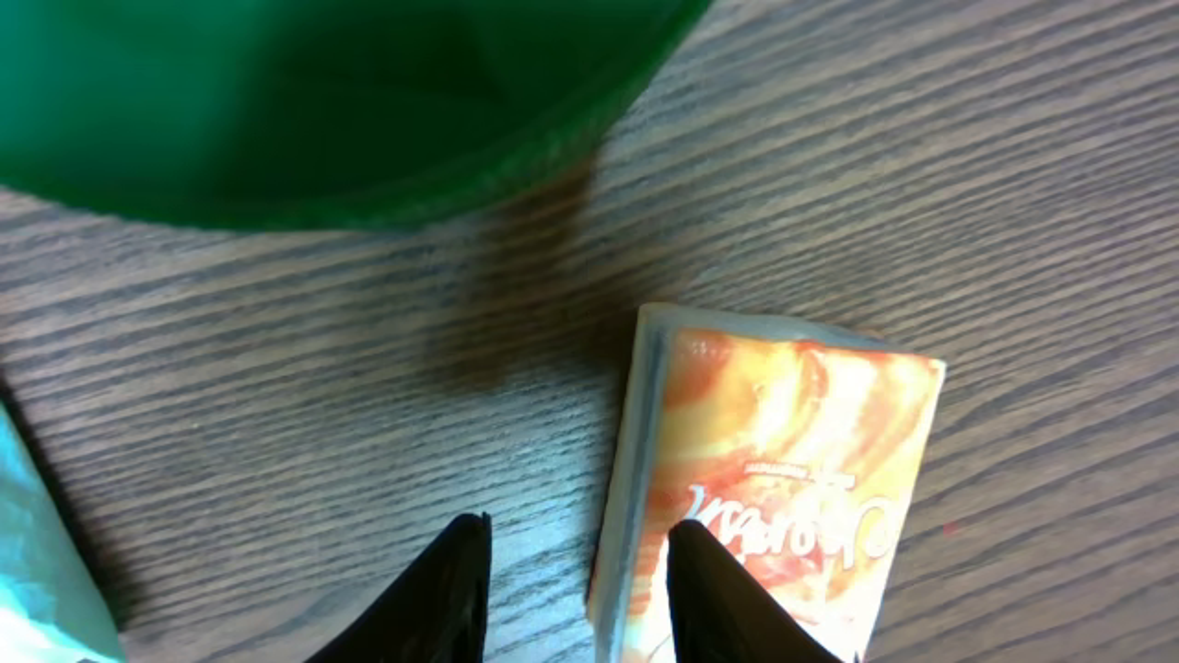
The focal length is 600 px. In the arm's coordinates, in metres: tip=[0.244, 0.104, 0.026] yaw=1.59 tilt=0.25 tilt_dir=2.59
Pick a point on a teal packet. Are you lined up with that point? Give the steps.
Teal packet: pixel (56, 616)
Spot straight below the gripper: (562, 457)
Gap right in the image ≈ -0.092 m
Gap up in the image ≈ -0.020 m
Image right, in the arm's axes = (cos(yaw), sin(yaw)) = (cos(1.59), sin(1.59)) = (-0.019, 1.000)
Image up, in the arm's axes = (-sin(yaw), cos(yaw)) = (-1.000, -0.019)
Move = gap right × image right + gap up × image up = -0.092 × (-0.019, 1.000) + (-0.020) × (-1.000, -0.019) = (0.022, -0.092) m
New position = tip + move = (0.244, 0.104) + (0.022, -0.092) = (0.266, 0.012) m
Length of the move = √(0.022² + (-0.092)²) = 0.095 m
Lined up (within 0.02 m)? 0.095 ≥ 0.02, so no
